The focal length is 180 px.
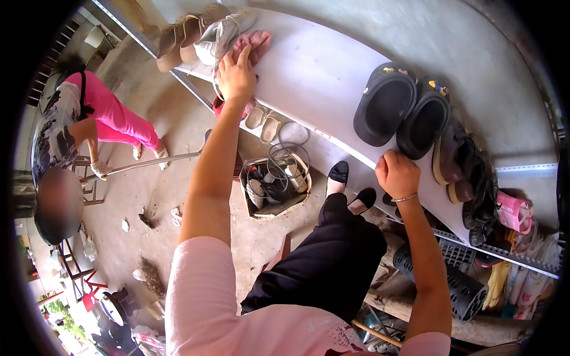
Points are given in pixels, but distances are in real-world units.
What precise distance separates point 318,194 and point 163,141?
1162 millimetres

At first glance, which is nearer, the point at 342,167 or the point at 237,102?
the point at 237,102

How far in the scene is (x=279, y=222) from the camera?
1049 mm

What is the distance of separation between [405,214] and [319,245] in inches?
8.81

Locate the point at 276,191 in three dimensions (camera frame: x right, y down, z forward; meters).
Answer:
(-0.071, 0.010, 0.813)

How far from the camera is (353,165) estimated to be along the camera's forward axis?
0.836 meters

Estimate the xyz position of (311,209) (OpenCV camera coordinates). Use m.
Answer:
(0.109, 0.118, 1.050)

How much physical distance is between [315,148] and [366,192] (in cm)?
32.4

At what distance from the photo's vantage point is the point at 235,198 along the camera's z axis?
3.393 feet

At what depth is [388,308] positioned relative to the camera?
28.54 inches

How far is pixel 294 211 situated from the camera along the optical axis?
1.058 meters

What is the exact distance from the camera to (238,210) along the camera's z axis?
3.415ft

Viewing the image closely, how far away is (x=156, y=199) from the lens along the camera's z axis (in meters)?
1.080

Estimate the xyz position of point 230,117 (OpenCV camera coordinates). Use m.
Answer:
(-0.110, -0.127, 0.296)

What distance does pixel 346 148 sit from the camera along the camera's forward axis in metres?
0.366

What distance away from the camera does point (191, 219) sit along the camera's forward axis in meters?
0.214

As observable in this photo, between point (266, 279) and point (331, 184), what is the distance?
521 mm

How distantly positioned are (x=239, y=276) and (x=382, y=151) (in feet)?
3.685

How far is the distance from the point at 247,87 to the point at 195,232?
286 millimetres
